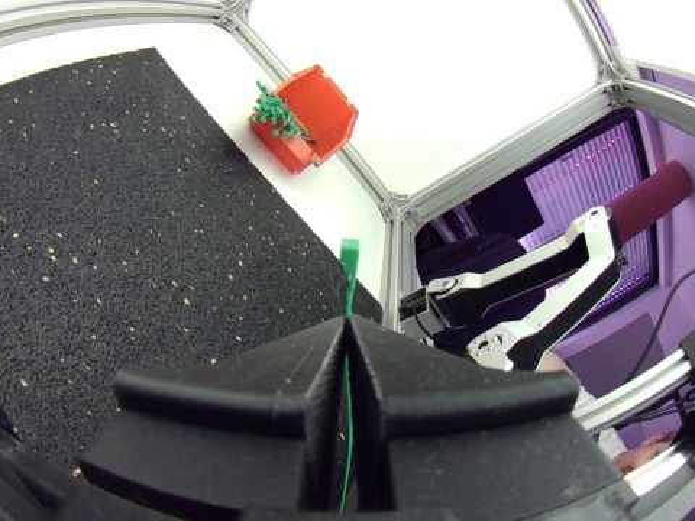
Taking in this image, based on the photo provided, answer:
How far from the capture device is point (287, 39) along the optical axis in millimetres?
658

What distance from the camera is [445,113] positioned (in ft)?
2.364

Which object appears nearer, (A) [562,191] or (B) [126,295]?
(B) [126,295]

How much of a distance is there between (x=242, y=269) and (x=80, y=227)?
0.183 metres

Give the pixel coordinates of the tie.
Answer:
(349, 267)

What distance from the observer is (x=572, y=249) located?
0.384 metres

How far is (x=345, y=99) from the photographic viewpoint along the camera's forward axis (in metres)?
0.634

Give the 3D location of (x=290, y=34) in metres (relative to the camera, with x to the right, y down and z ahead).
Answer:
(-0.139, -0.543, 0.647)

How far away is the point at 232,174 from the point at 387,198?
20.22 inches

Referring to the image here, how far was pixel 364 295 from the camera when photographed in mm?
549

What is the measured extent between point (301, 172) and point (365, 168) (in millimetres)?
257

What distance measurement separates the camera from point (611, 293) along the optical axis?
265.3cm

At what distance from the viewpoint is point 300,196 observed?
544 mm

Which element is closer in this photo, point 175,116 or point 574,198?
point 175,116

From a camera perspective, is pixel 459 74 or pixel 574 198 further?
pixel 574 198

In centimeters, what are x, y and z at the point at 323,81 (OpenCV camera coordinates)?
(-5.0, -37.0, 60.9)

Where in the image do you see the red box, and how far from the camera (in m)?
(309, 115), 0.655 m

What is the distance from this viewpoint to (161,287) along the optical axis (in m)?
0.256

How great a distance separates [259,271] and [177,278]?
0.375ft
